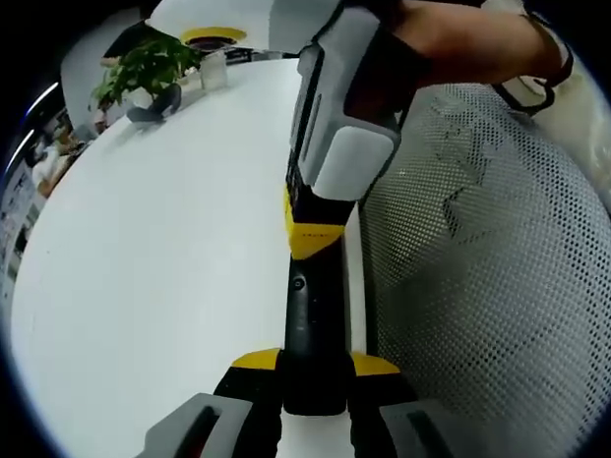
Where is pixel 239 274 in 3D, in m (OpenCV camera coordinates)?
(-0.051, 0.034, 0.152)

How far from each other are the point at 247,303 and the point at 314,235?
7.7 cm

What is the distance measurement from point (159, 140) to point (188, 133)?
76 mm

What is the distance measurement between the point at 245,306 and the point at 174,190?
175 mm

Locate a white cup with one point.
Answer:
(213, 72)

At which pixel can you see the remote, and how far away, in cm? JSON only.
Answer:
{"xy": [312, 329], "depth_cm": 11.5}

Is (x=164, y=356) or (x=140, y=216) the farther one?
(x=140, y=216)

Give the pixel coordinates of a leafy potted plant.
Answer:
(145, 69)

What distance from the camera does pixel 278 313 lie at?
0.443 feet

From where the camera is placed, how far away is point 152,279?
147mm

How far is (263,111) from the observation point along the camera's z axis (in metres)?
0.344

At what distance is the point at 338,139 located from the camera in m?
0.057

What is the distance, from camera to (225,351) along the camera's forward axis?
117mm

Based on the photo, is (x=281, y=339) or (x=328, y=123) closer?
(x=328, y=123)

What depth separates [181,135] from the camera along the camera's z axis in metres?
0.312

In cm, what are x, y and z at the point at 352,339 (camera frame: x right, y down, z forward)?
(3.1, 7.3, 12.1)

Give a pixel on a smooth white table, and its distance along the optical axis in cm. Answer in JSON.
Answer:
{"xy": [140, 270], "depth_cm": 15.2}

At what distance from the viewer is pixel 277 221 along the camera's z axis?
18.2 centimetres

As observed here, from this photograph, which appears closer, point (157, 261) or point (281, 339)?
point (281, 339)

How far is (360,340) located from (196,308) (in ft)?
0.402

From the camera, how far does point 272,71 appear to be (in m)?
0.643
